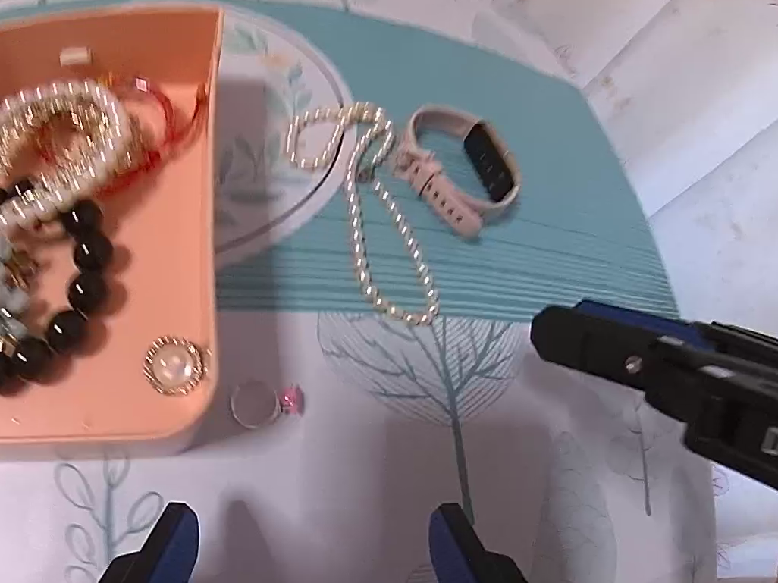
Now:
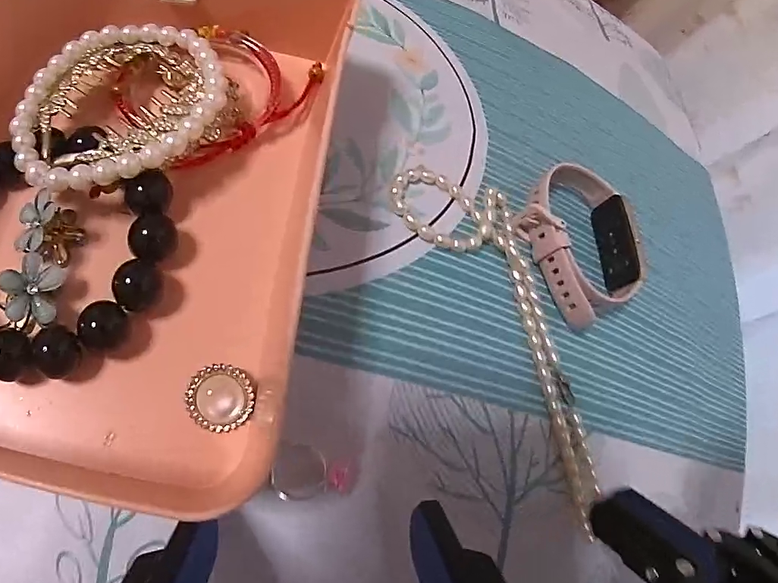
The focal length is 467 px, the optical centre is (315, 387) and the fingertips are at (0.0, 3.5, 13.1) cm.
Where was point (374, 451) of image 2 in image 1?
[315, 374]
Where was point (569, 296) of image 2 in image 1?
[454, 212]
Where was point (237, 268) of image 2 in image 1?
[167, 264]
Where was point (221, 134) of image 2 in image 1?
[133, 162]
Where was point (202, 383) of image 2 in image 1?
[156, 356]
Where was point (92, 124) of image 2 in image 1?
[25, 174]
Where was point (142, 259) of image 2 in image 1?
[88, 273]
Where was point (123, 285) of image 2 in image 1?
[77, 295]
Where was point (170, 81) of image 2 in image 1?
[82, 128]
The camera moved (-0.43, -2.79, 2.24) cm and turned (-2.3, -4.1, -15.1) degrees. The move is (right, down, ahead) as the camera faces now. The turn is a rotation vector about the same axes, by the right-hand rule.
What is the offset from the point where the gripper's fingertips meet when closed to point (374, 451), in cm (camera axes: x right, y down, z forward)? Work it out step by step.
Match in image 1: (315, 374)
Lens distortion: small
With the camera's turn undone = (315, 374) rotated by (2.3, 4.1, 15.1) degrees = (354, 360)
Shift in y = 360 − 451 = -91 px
Pixels from centre = 360 − 387 = -27 px
Depth = (focal length × move down − pixels from centre × move ahead) / shift = (467 × (-2.79) − (-27) × 2.24) / (-91) = (-1302.93 − (-60.48)) / (-91) = -1242.45 / (-91) = 13.7 cm
Right of the camera = (x − centre x) × depth / focal length = (374 − 315) × 13.7 / 467 = 1.7 cm
Down from the camera = (y − centre y) × depth / focal length = (451 − 387) × 13.7 / 467 = 1.9 cm
Offset = (right, down, depth) − fingertips = (1.7, 1.9, 13.7) − (0.0, 3.5, 13.1) = (1.7, -1.6, 0.6) cm
Between the fingers? maybe
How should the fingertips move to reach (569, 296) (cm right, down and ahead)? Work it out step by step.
Match in image 1: (454, 212)
Lens distortion: noticeable, but triangulation still works here
With the camera's turn undone = (454, 212) rotated by (2.3, 4.1, 15.1) degrees = (539, 234)
Shift in y = 234 − 296 = -62 px
Pixels from centre = 234 − 387 = -153 px
Depth = (focal length × move down − pixels from centre × move ahead) / shift = (467 × (-2.79) − (-153) × 2.24) / (-62) = (-1302.93 − (-342.72)) / (-62) = -960.21 / (-62) = 15.5 cm
Right of the camera ≈ 9.6 cm
Down from the camera ≈ -3.4 cm
Offset = (right, down, depth) − fingertips = (9.6, -3.4, 15.5) − (0.0, 3.5, 13.1) = (9.6, -6.9, 2.4) cm
Between the fingers? no
